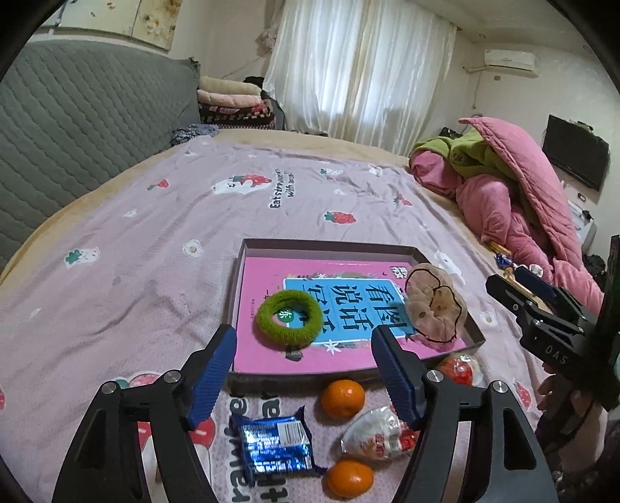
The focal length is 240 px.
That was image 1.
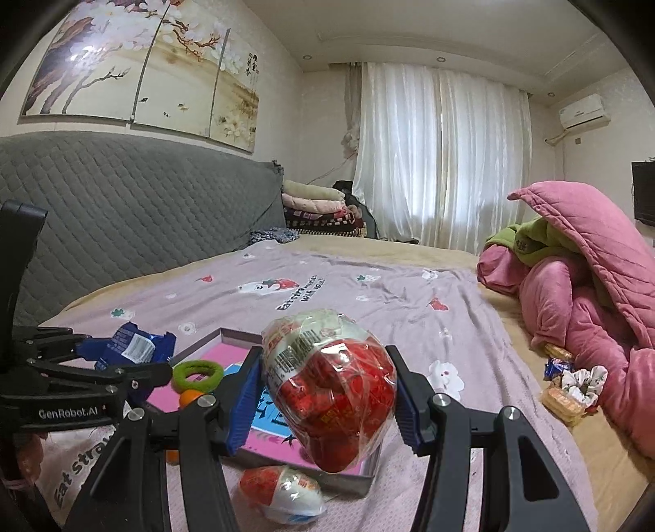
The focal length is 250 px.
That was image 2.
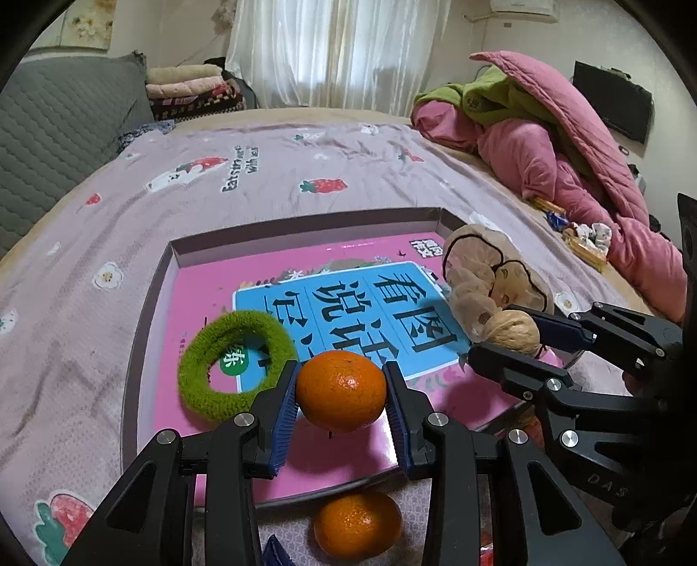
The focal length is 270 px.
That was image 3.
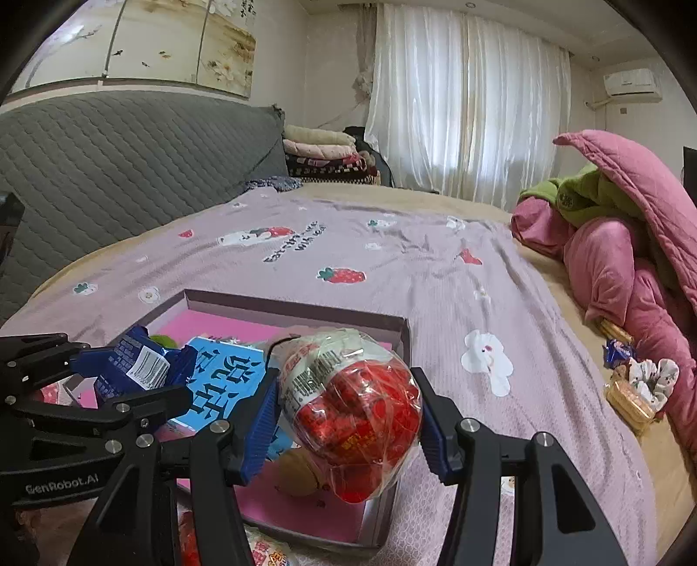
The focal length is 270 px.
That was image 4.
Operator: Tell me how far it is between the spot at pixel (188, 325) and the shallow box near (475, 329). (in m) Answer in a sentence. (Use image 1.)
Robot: The straight-line distance between the spot at pixel (188, 325) and the shallow box near (475, 329) is 0.360m.
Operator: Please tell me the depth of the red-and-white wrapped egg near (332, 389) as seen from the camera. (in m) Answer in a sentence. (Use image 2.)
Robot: The camera sees the red-and-white wrapped egg near (332, 389) at a depth of 0.081m.
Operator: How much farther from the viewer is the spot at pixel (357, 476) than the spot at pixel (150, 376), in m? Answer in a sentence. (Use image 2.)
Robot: From the viewpoint, the spot at pixel (357, 476) is farther than the spot at pixel (150, 376) by approximately 0.035m.
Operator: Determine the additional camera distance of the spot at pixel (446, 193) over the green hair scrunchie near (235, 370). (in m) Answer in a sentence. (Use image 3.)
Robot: Depth-wise, the spot at pixel (446, 193) exceeds the green hair scrunchie near (235, 370) by 0.251m.
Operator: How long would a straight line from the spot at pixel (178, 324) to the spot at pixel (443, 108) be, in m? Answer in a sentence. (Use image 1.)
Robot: A string stretched from the spot at pixel (178, 324) to the spot at pixel (443, 108) would measure 3.536m.
